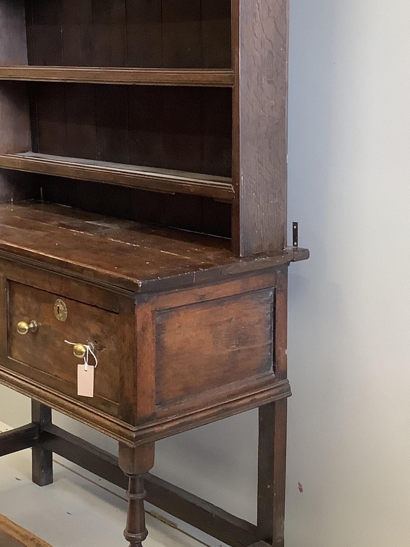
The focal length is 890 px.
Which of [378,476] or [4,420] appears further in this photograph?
[4,420]

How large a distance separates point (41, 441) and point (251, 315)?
112 cm

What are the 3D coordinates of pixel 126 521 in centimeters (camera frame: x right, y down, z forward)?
(-22, 68, 248)

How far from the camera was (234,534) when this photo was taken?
2.18 m

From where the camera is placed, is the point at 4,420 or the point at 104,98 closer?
the point at 104,98

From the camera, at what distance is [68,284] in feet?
6.12

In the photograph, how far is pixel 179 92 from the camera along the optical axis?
2232 mm

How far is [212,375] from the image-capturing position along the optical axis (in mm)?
1871

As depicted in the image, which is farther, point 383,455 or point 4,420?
point 4,420

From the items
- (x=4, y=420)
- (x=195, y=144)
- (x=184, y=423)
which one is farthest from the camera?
(x=4, y=420)

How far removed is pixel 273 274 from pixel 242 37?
511mm

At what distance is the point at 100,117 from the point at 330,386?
966 millimetres

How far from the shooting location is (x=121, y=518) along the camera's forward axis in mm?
2624

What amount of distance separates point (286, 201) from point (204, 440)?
33.7 inches

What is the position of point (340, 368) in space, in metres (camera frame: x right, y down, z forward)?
(0.32, 0.22, 2.12)

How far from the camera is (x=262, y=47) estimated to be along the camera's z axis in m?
1.82

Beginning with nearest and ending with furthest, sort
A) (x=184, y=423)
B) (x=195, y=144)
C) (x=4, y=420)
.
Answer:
(x=184, y=423) → (x=195, y=144) → (x=4, y=420)

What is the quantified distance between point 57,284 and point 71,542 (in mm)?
931

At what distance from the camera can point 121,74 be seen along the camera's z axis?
2.04m

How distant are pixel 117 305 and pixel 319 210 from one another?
61cm

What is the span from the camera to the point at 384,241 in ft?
6.50

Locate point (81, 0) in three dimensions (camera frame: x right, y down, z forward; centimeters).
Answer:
(-34, -74, 241)

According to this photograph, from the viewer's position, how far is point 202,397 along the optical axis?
1.86m
